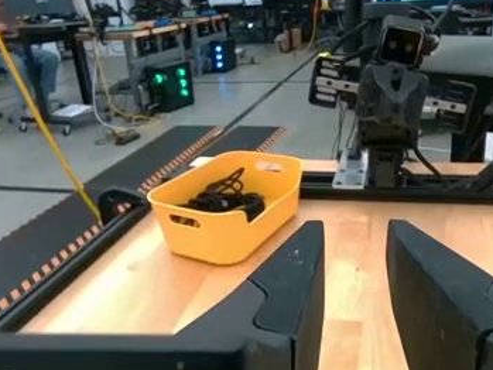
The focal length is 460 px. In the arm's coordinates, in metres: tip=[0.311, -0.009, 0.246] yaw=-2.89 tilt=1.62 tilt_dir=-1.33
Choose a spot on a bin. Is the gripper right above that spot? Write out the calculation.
Bin: at (228, 232)
Where the gripper would land: below the picture
Offset right in the picture ≈ -0.115 m
Offset up in the picture ≈ 0.388 m
Picture right, in the arm's axes = (cos(yaw), sin(yaw)) = (cos(-2.89), sin(-2.89)) = (-0.969, -0.249)
Picture up, in the arm's axes = (-sin(yaw), cos(yaw)) = (0.249, -0.969)
Move = offset right * picture right + offset up * picture up = -0.115 * (-0.969, -0.249) + 0.388 * (0.249, -0.969) = (0.208, -0.347) m
Goal = tip + move = (0.311, -0.009) + (0.208, -0.347) = (0.519, -0.356) m
Distance to move = sqrt(0.208^2 + (-0.347)^2) = 0.405 m
Lined up (within 0.02 m)? 0.405 >= 0.02, so no
